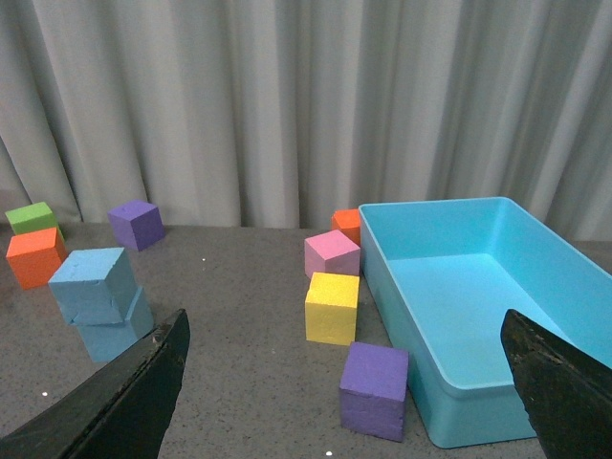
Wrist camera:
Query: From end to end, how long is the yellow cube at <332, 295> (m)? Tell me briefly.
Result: About 0.081 m, I think.
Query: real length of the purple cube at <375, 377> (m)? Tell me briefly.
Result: Estimated 0.080 m.
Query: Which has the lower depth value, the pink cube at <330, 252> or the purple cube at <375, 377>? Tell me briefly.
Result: The purple cube sits closer.
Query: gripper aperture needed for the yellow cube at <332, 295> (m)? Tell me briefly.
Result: The yellow cube at <332, 295>: about 0.057 m.
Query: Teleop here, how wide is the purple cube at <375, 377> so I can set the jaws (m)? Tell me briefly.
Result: Around 0.056 m across.
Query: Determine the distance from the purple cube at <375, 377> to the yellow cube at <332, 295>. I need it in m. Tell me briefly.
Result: I'd say 0.112 m.
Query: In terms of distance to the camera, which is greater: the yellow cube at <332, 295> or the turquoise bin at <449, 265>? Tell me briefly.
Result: Probably the turquoise bin.
